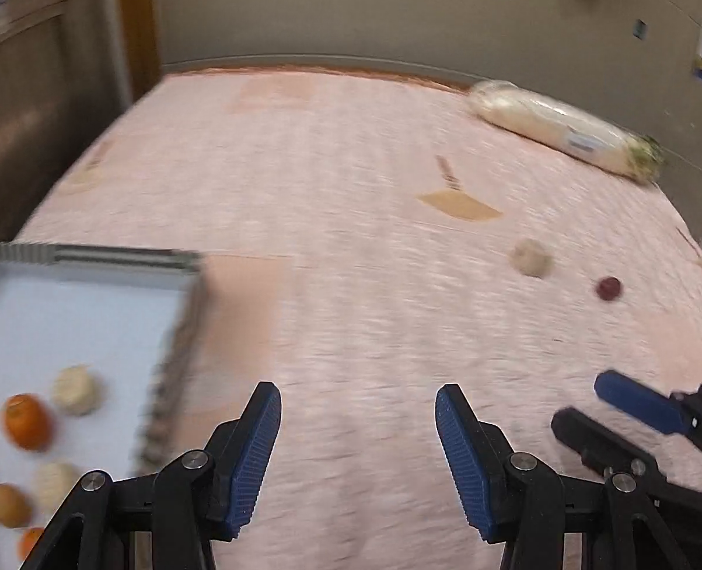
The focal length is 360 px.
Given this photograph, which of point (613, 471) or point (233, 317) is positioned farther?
point (233, 317)

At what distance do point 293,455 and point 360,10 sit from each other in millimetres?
719

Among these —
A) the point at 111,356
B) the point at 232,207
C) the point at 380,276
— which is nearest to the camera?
the point at 111,356

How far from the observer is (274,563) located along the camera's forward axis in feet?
0.409

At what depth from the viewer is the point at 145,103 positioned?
41.8 centimetres

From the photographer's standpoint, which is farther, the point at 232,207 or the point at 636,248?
the point at 636,248

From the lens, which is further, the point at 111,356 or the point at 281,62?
the point at 281,62

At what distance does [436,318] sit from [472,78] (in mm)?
640

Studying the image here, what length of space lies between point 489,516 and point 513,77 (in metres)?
0.810

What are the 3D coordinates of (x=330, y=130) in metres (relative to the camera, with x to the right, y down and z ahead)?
(-0.023, -0.169, 0.368)

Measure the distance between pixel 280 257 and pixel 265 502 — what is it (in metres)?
0.156

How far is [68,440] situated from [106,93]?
25.67 inches

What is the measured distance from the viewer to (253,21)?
0.549m

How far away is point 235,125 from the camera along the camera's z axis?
36.4cm

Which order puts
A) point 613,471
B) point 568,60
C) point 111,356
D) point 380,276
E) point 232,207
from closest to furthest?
point 613,471
point 111,356
point 380,276
point 232,207
point 568,60

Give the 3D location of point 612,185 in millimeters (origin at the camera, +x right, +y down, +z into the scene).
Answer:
(360, -144, 389)

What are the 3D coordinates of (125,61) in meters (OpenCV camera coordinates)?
(-0.430, -0.436, 0.487)

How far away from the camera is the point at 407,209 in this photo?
0.291 metres

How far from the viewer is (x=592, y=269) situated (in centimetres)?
27.4

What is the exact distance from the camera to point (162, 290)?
0.211 metres

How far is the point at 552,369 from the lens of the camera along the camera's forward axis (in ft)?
0.673

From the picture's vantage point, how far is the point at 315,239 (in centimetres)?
25.5

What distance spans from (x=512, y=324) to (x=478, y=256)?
62 mm
